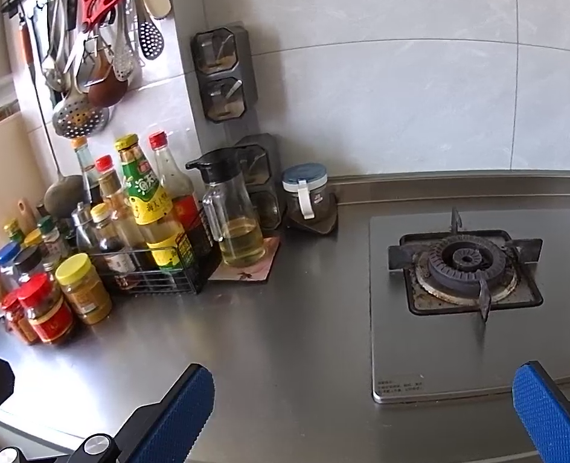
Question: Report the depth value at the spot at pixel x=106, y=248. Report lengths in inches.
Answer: about 23.8 inches

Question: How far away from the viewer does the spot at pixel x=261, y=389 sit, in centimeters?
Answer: about 41.9 centimeters

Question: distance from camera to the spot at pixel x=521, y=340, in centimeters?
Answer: about 37.2 centimeters

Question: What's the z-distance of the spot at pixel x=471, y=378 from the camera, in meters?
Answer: about 0.350 meters

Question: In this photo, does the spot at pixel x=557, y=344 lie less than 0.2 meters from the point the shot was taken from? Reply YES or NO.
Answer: NO

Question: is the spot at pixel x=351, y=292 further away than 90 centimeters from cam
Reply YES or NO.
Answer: NO

